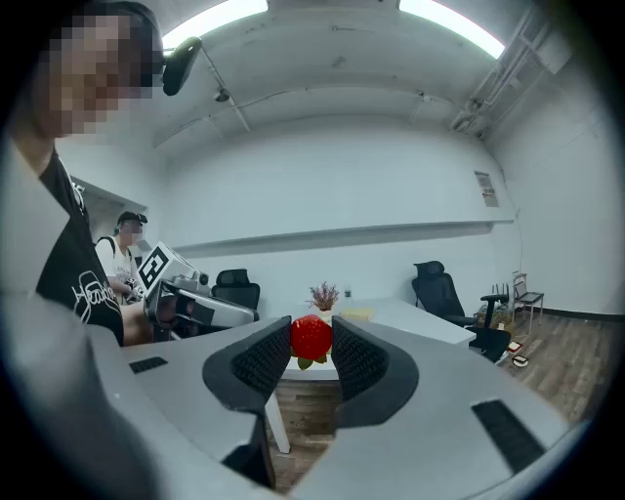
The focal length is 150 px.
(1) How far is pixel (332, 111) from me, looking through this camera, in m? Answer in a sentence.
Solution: From where the picture was taken, pixel (332, 111) is about 1.53 m away.
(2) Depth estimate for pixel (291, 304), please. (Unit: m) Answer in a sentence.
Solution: In this image, the depth of pixel (291, 304) is roughly 1.47 m.
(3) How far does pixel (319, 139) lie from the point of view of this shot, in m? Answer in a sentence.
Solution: Pixel (319, 139) has a depth from the camera of 1.53 m.
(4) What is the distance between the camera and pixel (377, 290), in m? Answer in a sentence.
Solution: The camera depth at pixel (377, 290) is 1.42 m.
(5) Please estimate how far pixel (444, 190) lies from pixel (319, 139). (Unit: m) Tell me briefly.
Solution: Straight-line distance, pixel (444, 190) to pixel (319, 139): 1.62 m.
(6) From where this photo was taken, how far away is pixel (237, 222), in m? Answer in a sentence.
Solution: The range from the camera to pixel (237, 222) is 1.48 m.
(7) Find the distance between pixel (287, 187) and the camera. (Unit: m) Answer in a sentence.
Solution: Along the camera's viewing axis, pixel (287, 187) is 1.48 m out.
